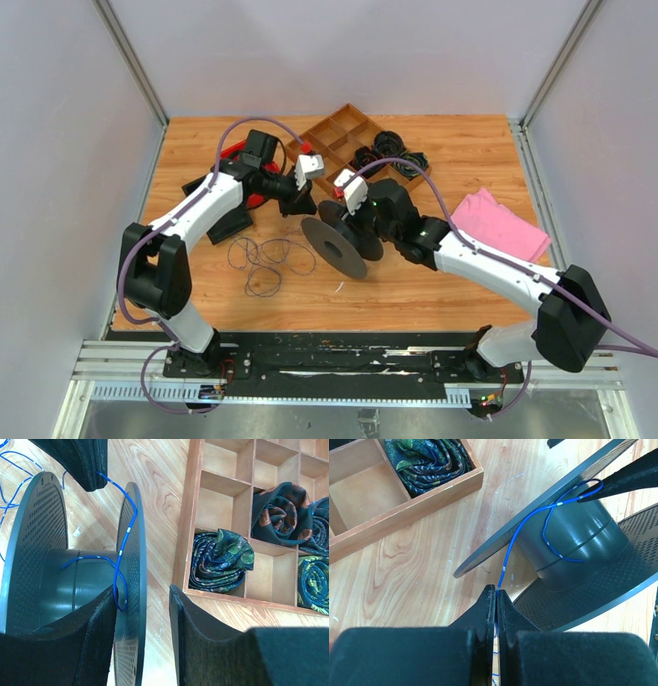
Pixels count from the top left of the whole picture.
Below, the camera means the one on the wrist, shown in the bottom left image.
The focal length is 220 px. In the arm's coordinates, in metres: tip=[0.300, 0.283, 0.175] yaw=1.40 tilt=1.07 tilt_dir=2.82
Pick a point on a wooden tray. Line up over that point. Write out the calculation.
Wooden tray: pixel (189, 516)
Spot straight below the gripper: (118, 596)
Error right in the image: about 0.087 m
Error up in the image: about 0.107 m
Image right, in the arm's axes = (cos(yaw), sin(yaw)) = (cos(1.40), sin(1.40)) = (0.170, 0.985)
Image up, in the arm's axes = (-sin(yaw), cos(yaw)) = (-0.985, 0.170)
Move = error right * image right + error up * image up = 0.087 * (0.170, 0.985) + 0.107 * (-0.985, 0.170) = (-0.091, 0.104) m
Target = tip + move = (0.300, 0.283) + (-0.091, 0.104) = (0.209, 0.387) m
Distance to move = sqrt((-0.091)^2 + 0.104^2) = 0.138 m
Lined up before moving (within 0.02 m)? 0.138 >= 0.02, so no
